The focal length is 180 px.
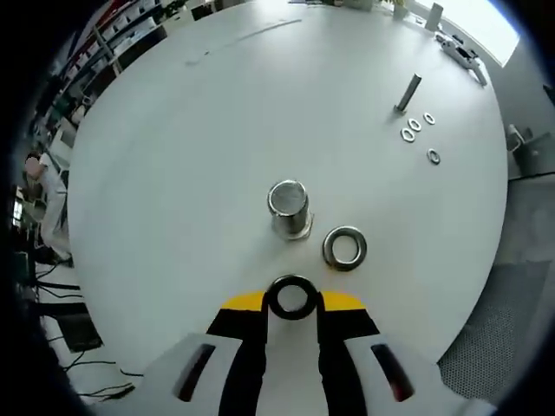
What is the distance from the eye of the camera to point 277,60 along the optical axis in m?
0.209

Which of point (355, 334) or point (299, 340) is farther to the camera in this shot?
point (299, 340)

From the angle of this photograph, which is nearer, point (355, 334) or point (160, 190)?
point (355, 334)

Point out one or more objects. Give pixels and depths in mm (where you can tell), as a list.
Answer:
- white bench (191, 130): 183 mm
- dark washer (291, 296)
- thin stud (408, 92): 134 mm
- large threaded stud (288, 207): 78 mm

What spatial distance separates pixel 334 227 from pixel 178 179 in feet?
0.537

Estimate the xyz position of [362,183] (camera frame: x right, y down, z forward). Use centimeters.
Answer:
(6.4, -2.6, 15.1)

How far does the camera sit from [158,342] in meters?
0.127

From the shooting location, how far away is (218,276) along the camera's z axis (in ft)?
0.469

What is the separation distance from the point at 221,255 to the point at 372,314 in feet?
0.456

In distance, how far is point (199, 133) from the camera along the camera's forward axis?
0.180m

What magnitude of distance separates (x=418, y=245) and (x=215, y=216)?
18.6 cm

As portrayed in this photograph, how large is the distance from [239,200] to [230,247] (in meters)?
0.041

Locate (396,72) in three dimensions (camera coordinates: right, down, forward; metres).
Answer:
(0.172, -0.227, 0.192)

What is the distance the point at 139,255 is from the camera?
15.1cm

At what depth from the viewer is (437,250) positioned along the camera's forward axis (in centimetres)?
13.3

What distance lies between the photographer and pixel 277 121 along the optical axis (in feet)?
0.568

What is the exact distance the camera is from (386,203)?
146mm

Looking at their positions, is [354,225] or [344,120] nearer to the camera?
[354,225]
